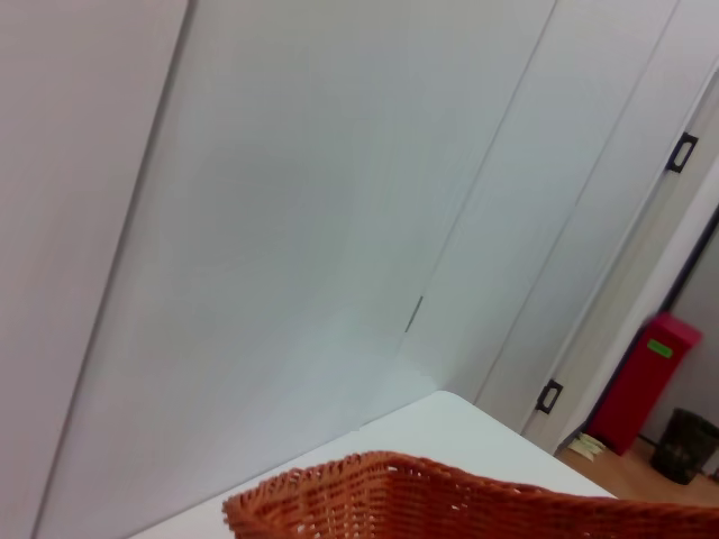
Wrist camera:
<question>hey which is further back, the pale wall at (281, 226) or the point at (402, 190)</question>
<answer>The point at (402, 190)</answer>
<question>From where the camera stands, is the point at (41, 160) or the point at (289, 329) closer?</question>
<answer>The point at (41, 160)</answer>
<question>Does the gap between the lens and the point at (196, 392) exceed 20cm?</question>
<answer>Yes</answer>
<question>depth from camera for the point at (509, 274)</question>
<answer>Roughly 88.9cm</answer>
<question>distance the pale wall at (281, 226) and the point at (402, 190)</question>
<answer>Roughly 14.0cm</answer>
